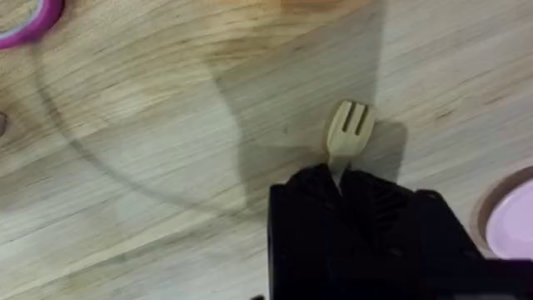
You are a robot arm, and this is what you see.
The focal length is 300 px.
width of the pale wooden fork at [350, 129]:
2.7 centimeters
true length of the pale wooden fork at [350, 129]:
5.0 centimeters
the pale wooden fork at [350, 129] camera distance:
20.1 centimeters
